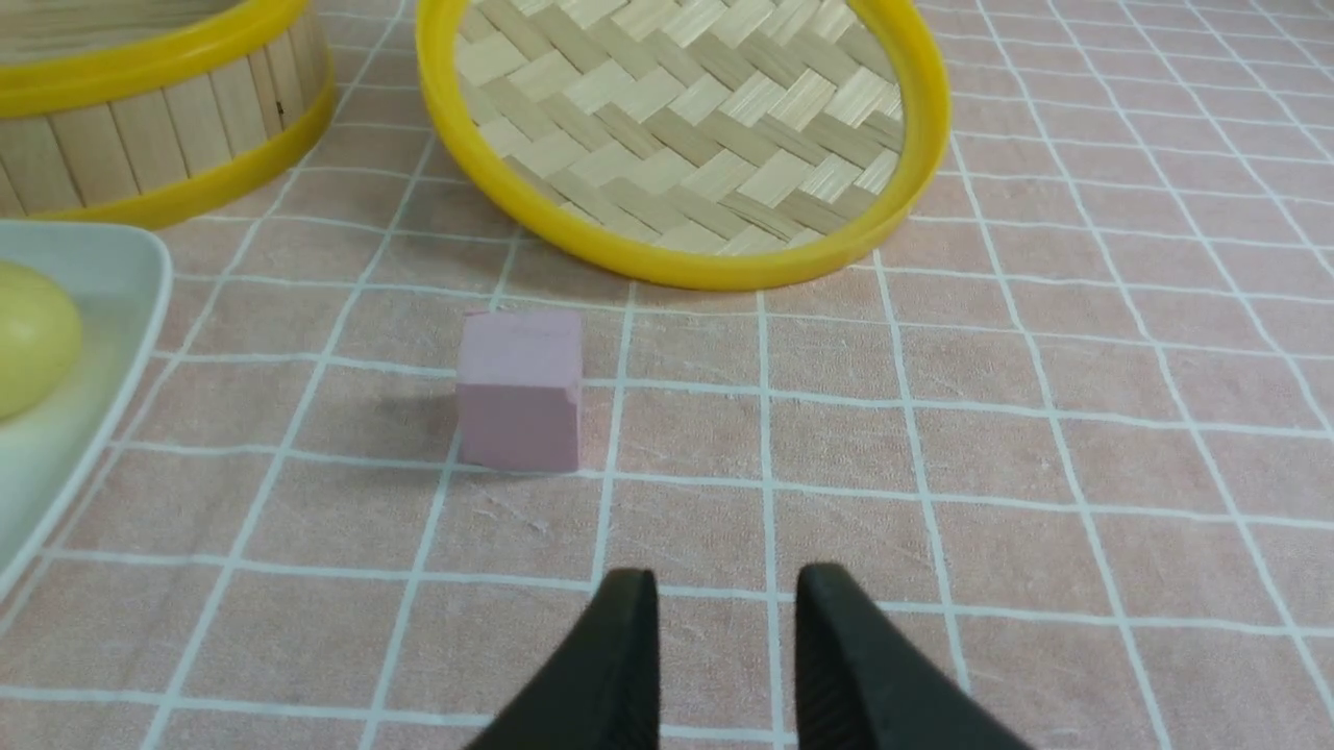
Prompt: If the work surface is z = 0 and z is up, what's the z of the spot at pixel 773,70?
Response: 39 millimeters

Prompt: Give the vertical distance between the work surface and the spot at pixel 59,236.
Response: 23 millimeters

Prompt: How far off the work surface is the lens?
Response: 213 millimeters

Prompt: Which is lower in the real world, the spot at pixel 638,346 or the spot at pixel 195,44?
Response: The spot at pixel 638,346

